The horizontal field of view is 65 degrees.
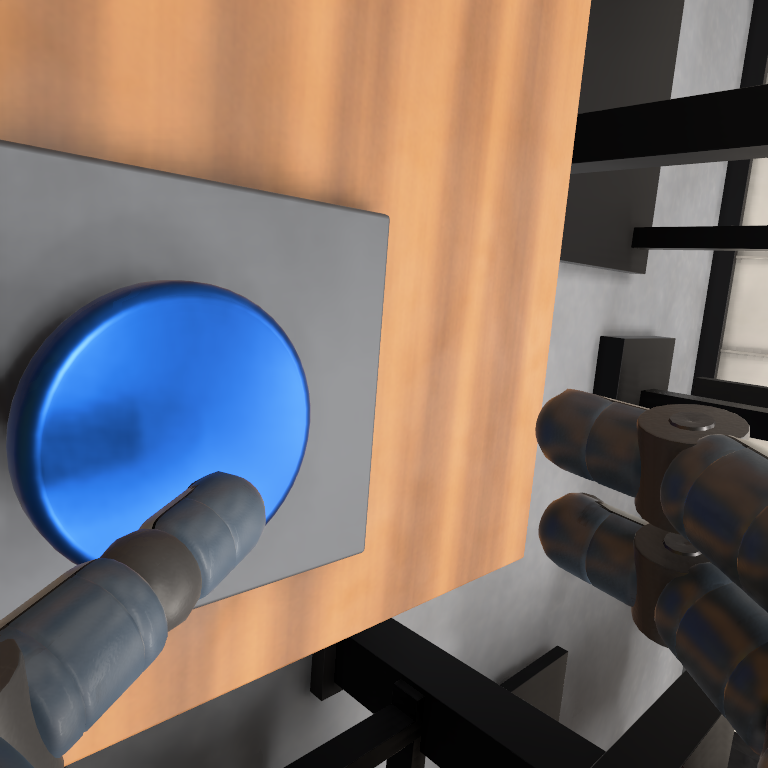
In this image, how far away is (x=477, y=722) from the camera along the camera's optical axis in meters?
0.991

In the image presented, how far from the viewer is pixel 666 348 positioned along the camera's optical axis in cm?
206.3

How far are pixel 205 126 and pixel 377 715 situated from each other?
3.609 feet

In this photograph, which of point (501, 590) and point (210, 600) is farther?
point (501, 590)

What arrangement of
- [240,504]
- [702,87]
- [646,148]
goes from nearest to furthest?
1. [240,504]
2. [646,148]
3. [702,87]

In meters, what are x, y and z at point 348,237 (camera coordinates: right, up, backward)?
(-0.012, 0.050, -0.207)

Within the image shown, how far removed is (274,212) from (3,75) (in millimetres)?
73

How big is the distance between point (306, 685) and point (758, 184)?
93.70 inches

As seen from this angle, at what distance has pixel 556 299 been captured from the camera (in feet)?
5.486

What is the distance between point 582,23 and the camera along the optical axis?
0.302 m

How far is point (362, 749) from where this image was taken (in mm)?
981

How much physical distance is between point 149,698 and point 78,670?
5.34 inches

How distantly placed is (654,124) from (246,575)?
2.308 feet

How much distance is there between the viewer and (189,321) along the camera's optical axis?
0.140 m

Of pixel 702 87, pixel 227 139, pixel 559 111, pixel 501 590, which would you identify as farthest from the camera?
pixel 702 87

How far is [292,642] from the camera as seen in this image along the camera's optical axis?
23.6cm

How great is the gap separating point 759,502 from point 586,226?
5.508ft

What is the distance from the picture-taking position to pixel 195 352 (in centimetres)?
14.2

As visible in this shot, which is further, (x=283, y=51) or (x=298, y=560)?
(x=298, y=560)

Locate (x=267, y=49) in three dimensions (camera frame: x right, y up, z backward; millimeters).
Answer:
(-36, 103, -187)

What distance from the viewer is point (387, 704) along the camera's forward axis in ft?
3.715

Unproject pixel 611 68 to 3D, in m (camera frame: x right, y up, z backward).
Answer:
(0.590, 0.818, -1.575)
